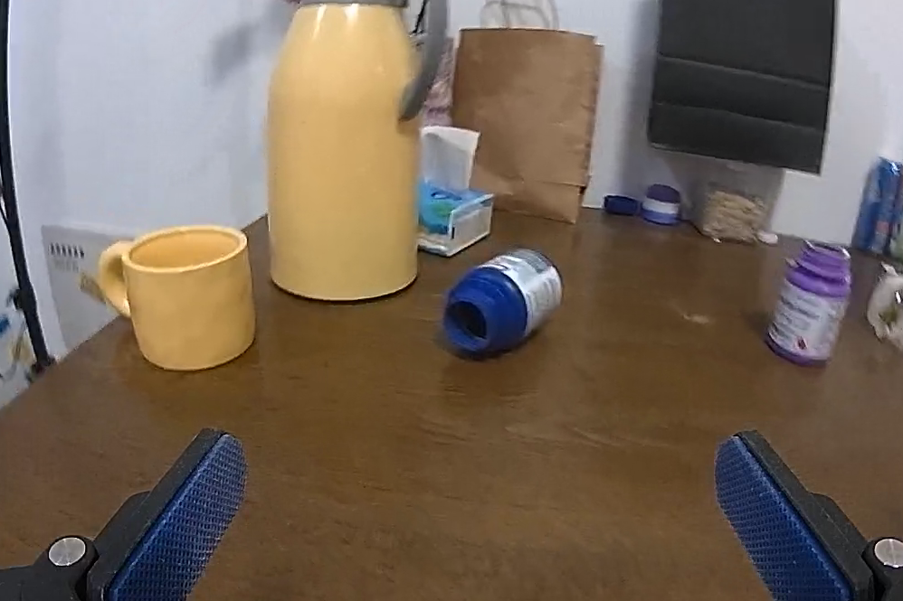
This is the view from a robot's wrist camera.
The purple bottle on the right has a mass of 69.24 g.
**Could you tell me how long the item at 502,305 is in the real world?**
3.9 inches.

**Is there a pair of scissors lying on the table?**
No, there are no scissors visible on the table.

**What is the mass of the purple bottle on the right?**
69.24 g

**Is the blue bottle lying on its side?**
Yes, the blue bottle is lying on its side.

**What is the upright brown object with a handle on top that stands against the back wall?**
A paper bag

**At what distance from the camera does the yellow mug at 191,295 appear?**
12.8 inches.

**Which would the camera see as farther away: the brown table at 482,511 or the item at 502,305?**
The item at 502,305.

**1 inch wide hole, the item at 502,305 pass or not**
No.

